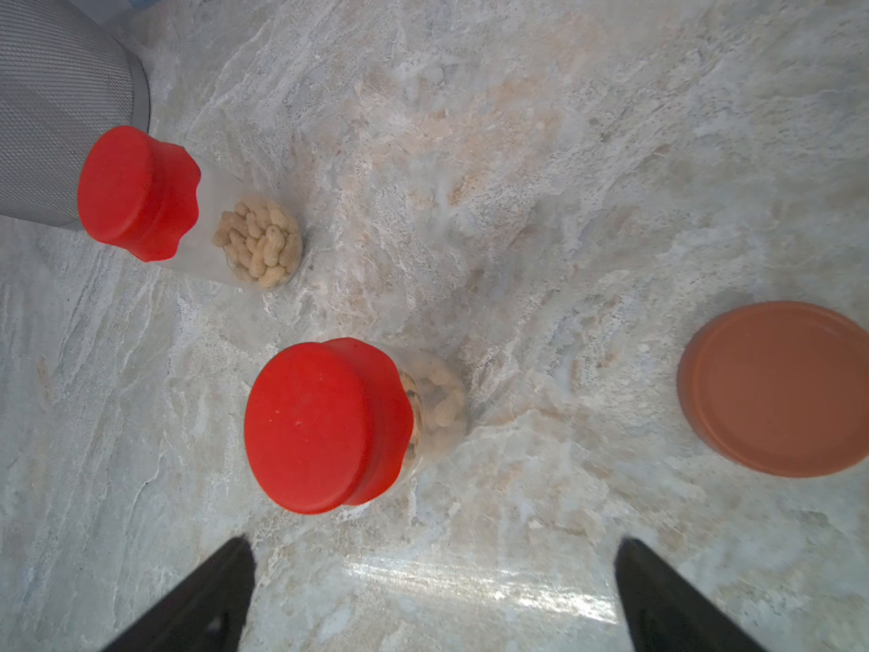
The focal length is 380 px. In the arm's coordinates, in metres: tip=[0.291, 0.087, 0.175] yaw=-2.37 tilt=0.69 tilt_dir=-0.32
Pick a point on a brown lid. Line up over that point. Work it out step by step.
Brown lid: at (787, 377)
Spot straight below the gripper: (530, 461)
Error right in the image ≈ 0.129 m
Error up in the image ≈ 0.048 m
Image right, in the arm's axes = (cos(yaw), sin(yaw)) = (cos(-2.37), sin(-2.37)) = (-0.717, -0.697)
Image up, in the arm's axes = (-sin(yaw), cos(yaw)) = (0.697, -0.717)
Move = error right × image right + error up × image up = 0.129 × (-0.717, -0.697) + 0.048 × (0.697, -0.717) = (-0.059, -0.124) m
Target = tip + move = (0.291, 0.087) + (-0.059, -0.124) = (0.232, -0.037) m
Distance to move = √((-0.059)² + (-0.124)²) = 0.137 m
Lined up to begin with (within 0.02 m)? 0.137 ≥ 0.02, so no
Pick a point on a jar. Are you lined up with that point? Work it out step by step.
Jar: at (163, 204)
Spot straight below the gripper: (530, 461)
Error right in the image ≈ -0.186 m
Error up in the image ≈ 0.138 m
Image right, in the arm's axes = (cos(yaw), sin(yaw)) = (cos(-2.37), sin(-2.37)) = (-0.717, -0.697)
Image up, in the arm's axes = (-sin(yaw), cos(yaw)) = (0.697, -0.717)
Move = error right × image right + error up × image up = -0.186 × (-0.717, -0.697) + 0.138 × (0.697, -0.717) = (0.230, 0.031) m
Target = tip + move = (0.291, 0.087) + (0.230, 0.031) = (0.521, 0.118) m
Distance to move = √(0.230² + 0.031²) = 0.232 m
Lined up (within 0.02 m)? 0.232 ≥ 0.02, so no
